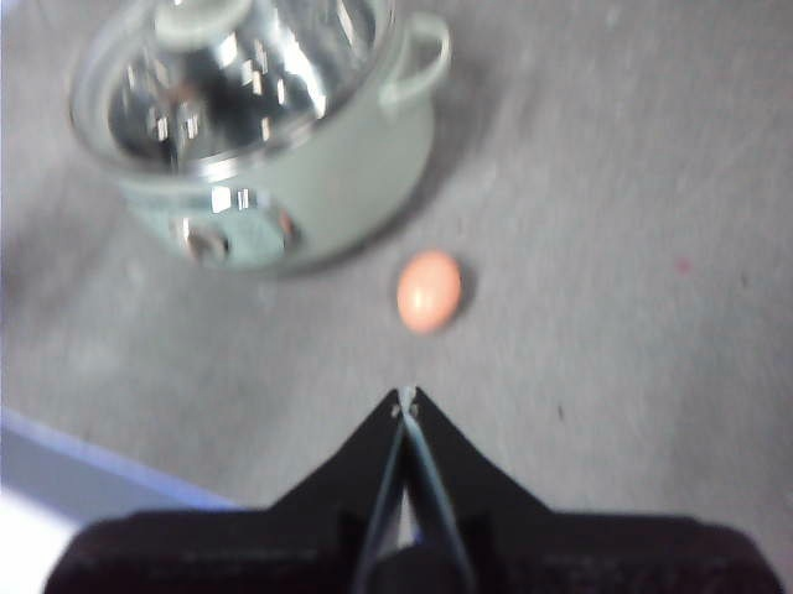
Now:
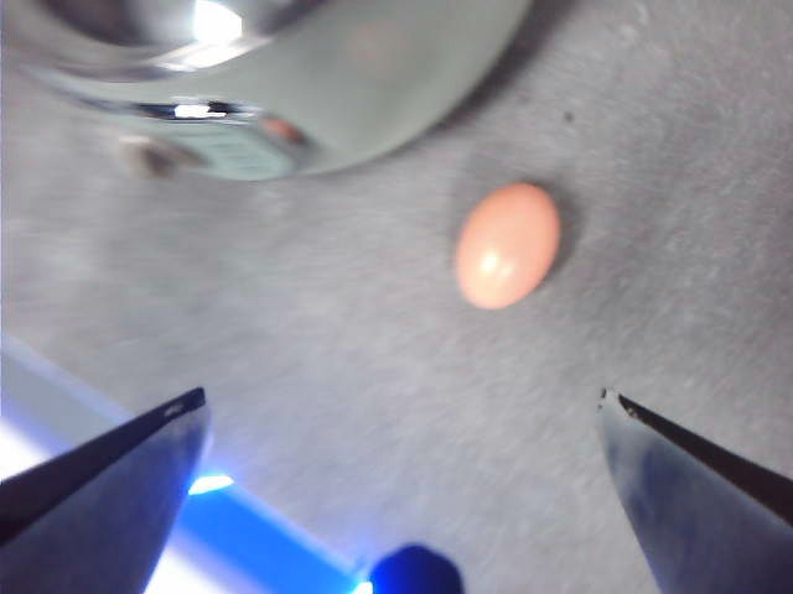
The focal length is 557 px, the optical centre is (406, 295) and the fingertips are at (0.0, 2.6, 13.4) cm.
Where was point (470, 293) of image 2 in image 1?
[408, 325]
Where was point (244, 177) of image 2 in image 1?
[251, 263]
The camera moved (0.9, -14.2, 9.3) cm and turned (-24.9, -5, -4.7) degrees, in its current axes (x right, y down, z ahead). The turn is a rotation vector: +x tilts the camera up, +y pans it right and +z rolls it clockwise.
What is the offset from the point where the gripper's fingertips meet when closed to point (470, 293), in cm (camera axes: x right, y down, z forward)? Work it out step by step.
Same point in image 1: (408, 325)
Lens distortion: small
Without the rotation = (408, 325) rotated by (24.9, 5, 4.7) degrees = (467, 74)
Parallax in y = 74 - 293 = -219 px
Pixels from centre = 74 - 295 = -221 px
Depth = (focal length * move down - pixels from centre * move ahead) / parallax = (557 * (-14.2) - (-221) * 9.3) / (-219) = (-7909.4 - (-2055.3)) / (-219) = -5854.1 / (-219) = 26.7 cm
Right of the camera = (x - centre x) * depth / focal length = (470 - 406) * 26.7 / 557 = 3.1 cm
Down from the camera = (y - centre y) * depth / focal length = (293 - 295) * 26.7 / 557 = -0.1 cm
From the fingertips = (right, down, depth) - fingertips = (3.1, -0.1, 26.7) - (0.0, 2.6, 13.4) = (3.1, -2.7, 13.3) cm
Between the fingers? no
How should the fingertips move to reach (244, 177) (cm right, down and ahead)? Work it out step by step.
Same point in image 1: (251, 263)
Lens distortion: small
Without the rotation = (251, 263) rotated by (24.9, 5, 4.7) degrees = (300, -13)
Parallax in y = -13 - 177 = -190 px
Pixels from centre = -13 - 295 = -308 px
Depth = (focal length * move down - pixels from centre * move ahead) / parallax = (557 * (-14.2) - (-308) * 9.3) / (-190) = (-7909.4 - (-2864.4)) / (-190) = -5045 / (-190) = 26.6 cm
Right of the camera = (x - centre x) * depth / focal length = (244 - 406) * 26.6 / 557 = -7.7 cm
Down from the camera = (y - centre y) * depth / focal length = (177 - 295) * 26.6 / 557 = -5.6 cm
From the fingertips = (right, down, depth) - fingertips = (-7.7, -5.6, 26.6) - (0.0, 2.6, 13.4) = (-7.7, -8.2, 13.2) cm
Between the fingers? no
